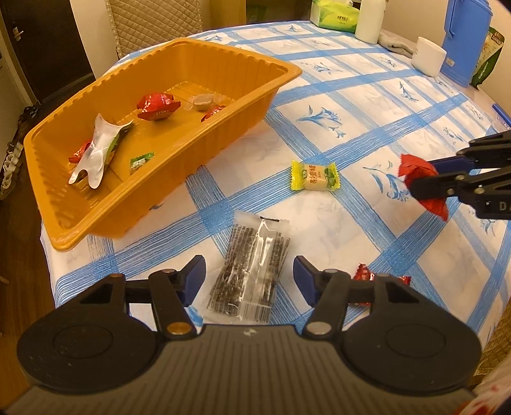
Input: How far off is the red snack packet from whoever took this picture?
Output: About 6.2 inches
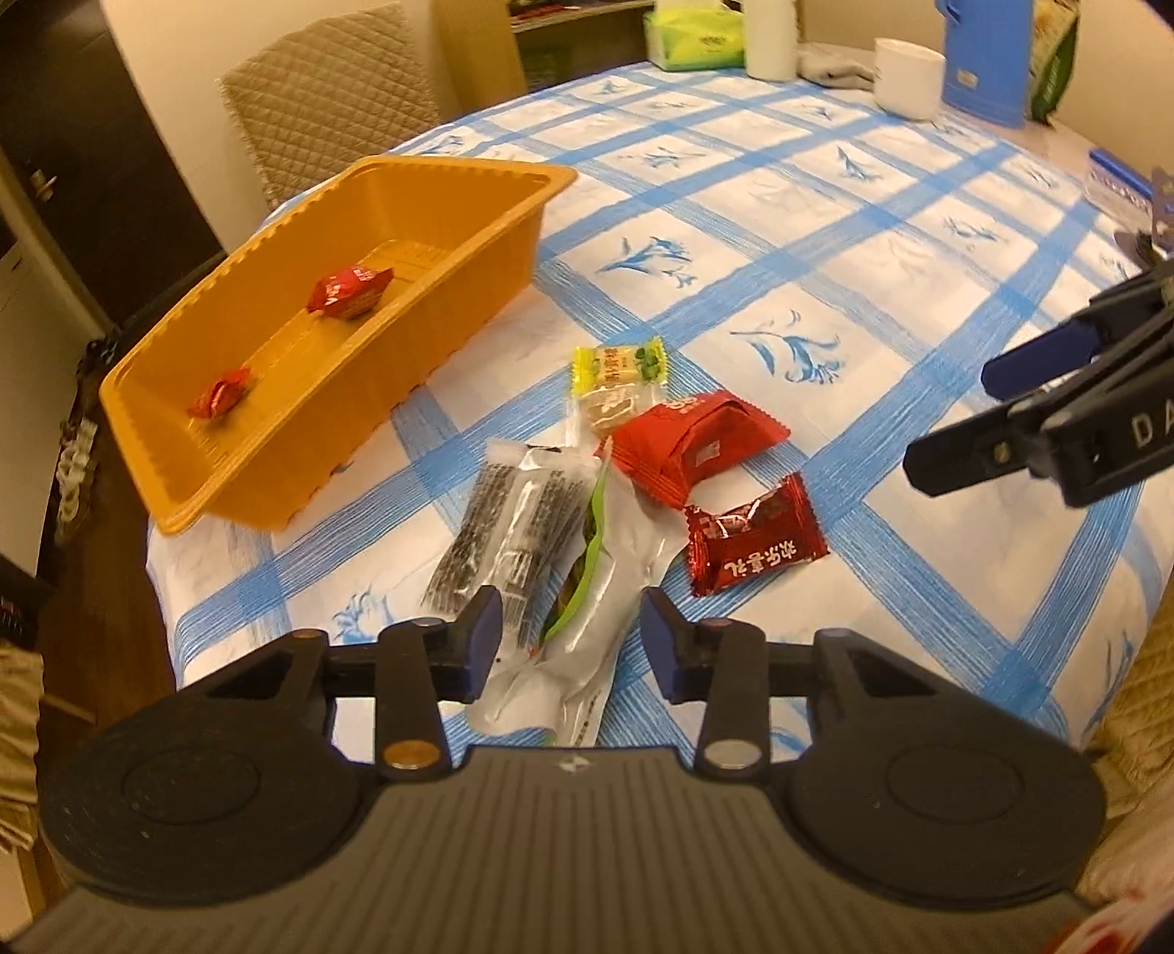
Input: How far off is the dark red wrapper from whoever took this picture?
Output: About 7.4 inches
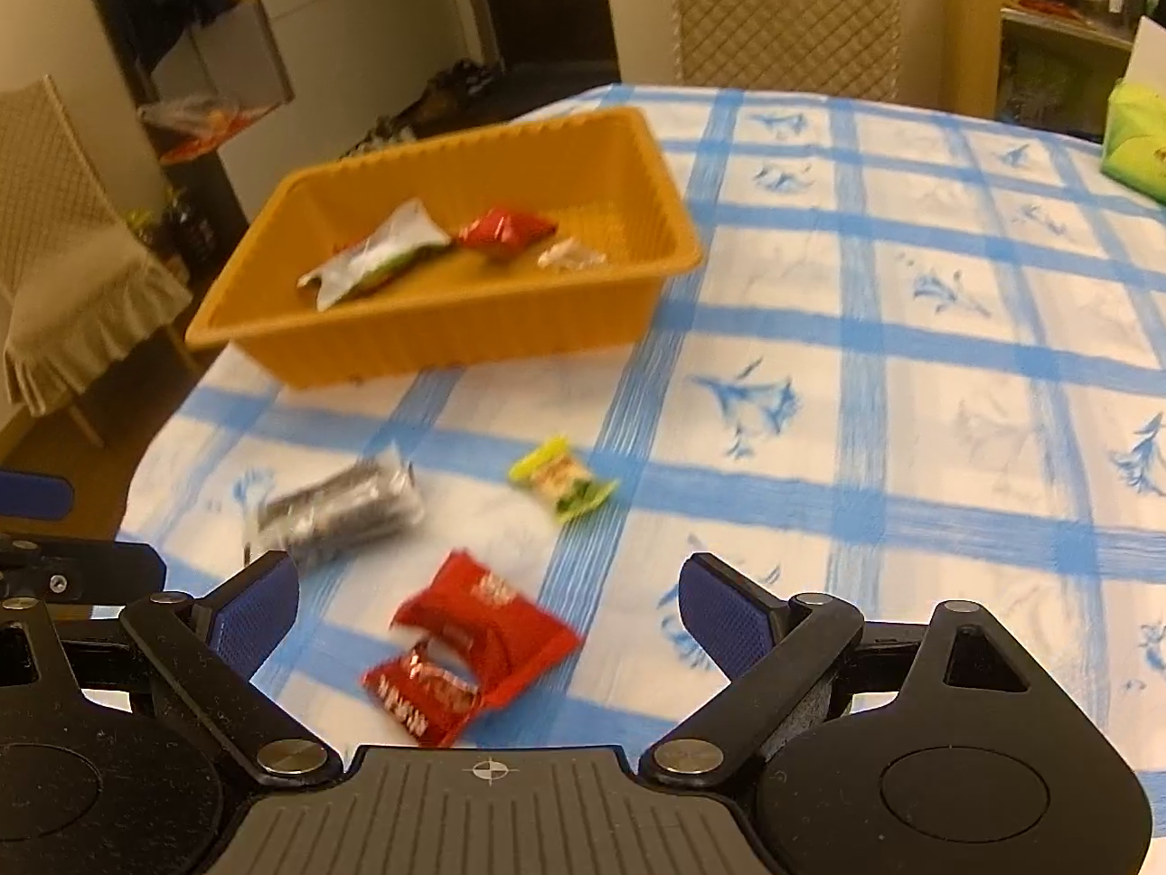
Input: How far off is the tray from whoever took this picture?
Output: About 13.6 inches
